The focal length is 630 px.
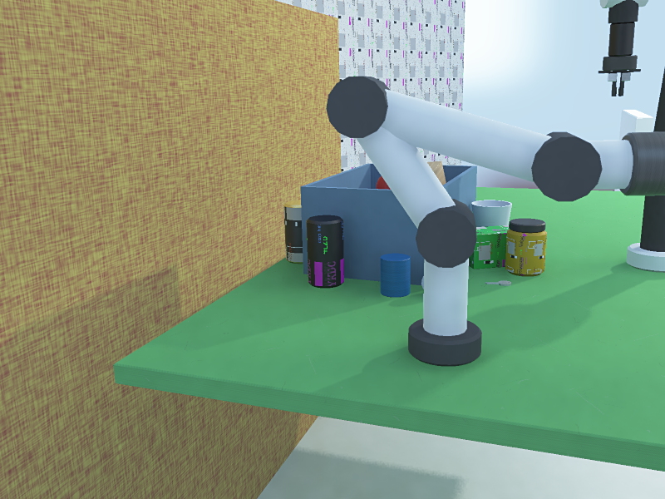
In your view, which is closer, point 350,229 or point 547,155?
point 547,155

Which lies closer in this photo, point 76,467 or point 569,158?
point 569,158

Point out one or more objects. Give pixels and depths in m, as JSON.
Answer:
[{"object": "can", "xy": [325, 251], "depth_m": 1.115}, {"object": "cylinder", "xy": [395, 274], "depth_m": 1.067}, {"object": "jar", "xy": [525, 247], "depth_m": 1.158}]

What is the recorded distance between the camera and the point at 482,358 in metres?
0.829

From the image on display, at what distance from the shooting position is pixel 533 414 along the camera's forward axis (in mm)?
687

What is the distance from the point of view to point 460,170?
1.434 m

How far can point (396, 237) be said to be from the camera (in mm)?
1135

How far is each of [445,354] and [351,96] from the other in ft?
1.116

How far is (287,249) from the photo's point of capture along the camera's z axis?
1.302m

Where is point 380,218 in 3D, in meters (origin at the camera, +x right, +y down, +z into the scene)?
(0.086, -0.056, 1.138)

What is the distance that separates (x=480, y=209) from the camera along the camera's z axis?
1.332 m

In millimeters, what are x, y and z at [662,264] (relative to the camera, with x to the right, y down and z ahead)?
(611, 27, 1175)

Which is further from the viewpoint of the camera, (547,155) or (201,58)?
(201,58)

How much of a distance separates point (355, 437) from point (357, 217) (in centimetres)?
123.7

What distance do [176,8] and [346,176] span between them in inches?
19.68

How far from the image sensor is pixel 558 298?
1.056m

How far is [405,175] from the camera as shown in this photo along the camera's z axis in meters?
0.775

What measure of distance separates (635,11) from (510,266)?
0.658 metres
